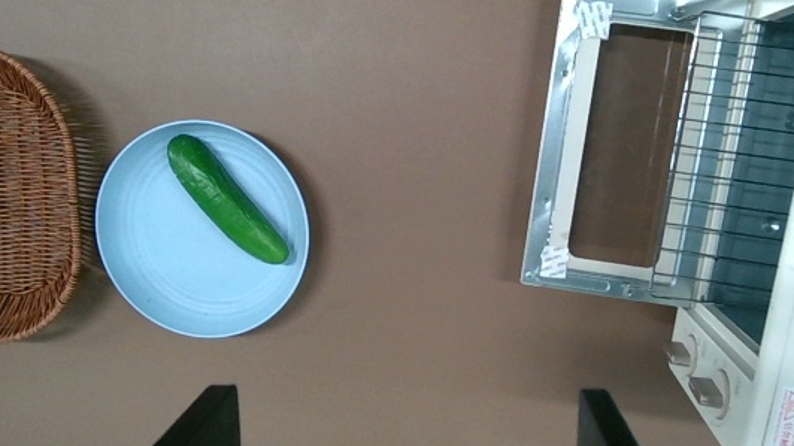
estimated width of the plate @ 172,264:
224 mm
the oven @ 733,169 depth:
519 mm
